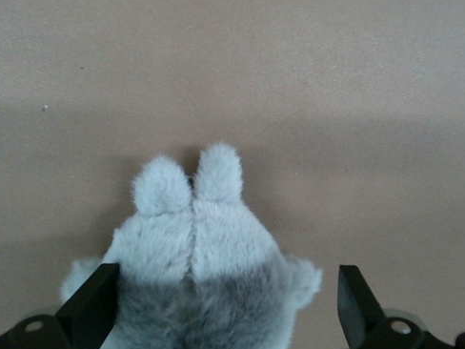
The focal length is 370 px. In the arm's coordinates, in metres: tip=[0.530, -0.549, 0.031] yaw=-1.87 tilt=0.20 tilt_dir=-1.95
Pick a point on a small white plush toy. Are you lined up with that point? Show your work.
Small white plush toy: at (212, 295)
Where the gripper would land: (229, 285)
Offset right in the image ≈ -0.009 m
Offset up in the image ≈ 0.009 m, after correcting for the viewing angle (in raw pixels, the point is below the landing spot)
Image right, in the arm's axes = (cos(yaw), sin(yaw)) = (cos(-1.87), sin(-1.87)) = (-0.295, -0.956)
Image up, in the arm's axes = (-sin(yaw), cos(yaw)) = (0.956, -0.295)
Move = offset right × image right + offset up × image up = -0.009 × (-0.295, -0.956) + 0.009 × (0.956, -0.295) = (0.011, 0.006) m
New position = tip + move = (0.530, -0.549) + (0.011, 0.006) = (0.541, -0.543) m
Length of the move = √(0.011² + 0.006²) = 0.013 m
Lined up (within 0.02 m)? 0.013 < 0.02, so yes
